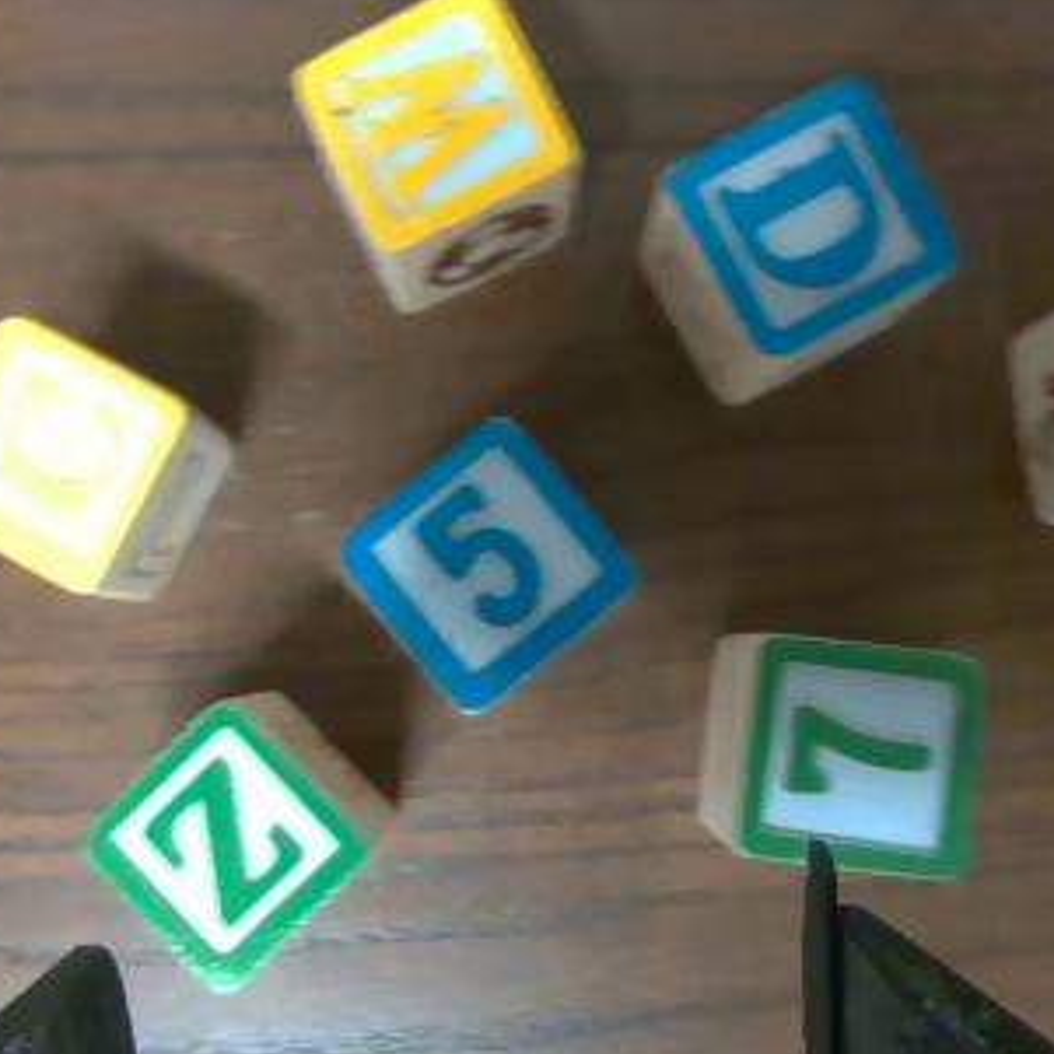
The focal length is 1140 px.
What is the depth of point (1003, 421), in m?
0.180
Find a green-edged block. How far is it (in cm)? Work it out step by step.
Location: (236, 835)
Opposite edges: (161, 756), (314, 909)
Span in pixels = sqrt((314 - 161)^2 + (909 - 756)^2) = 216 px
Real span: about 2.9 cm
Distance from the camera = focal length * real span / span in pixels = 1140 * 2.9 / 216 = 15.3 cm
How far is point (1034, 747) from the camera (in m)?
0.178
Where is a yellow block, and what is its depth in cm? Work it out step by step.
Location: (432, 110)
Opposite edges: (331, 170), (536, 63)
Span in pixels = sqrt((536 - 331)^2 + (170 - 63)^2) = 231 px
Real span: about 3.1 cm
Distance from the camera = focal length * real span / span in pixels = 1140 * 3.1 / 231 = 15.3 cm
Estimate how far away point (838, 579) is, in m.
0.181
